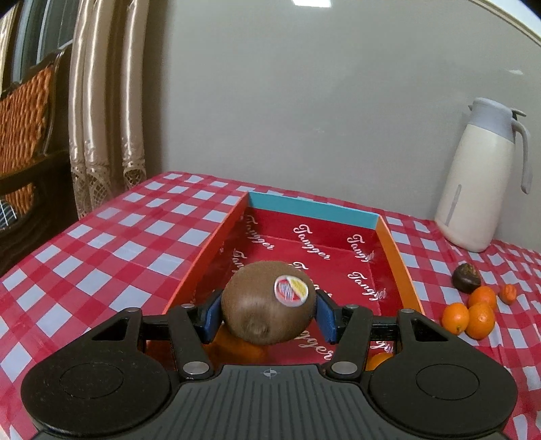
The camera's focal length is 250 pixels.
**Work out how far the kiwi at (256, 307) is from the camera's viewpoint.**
11.2 cm.

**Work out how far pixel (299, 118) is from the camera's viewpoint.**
44.6 cm.

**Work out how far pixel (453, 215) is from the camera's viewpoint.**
33.9 cm.

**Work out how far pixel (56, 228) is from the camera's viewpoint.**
50.1 cm.

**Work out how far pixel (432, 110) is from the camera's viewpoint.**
36.0 cm.

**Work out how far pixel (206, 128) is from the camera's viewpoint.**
50.2 cm.

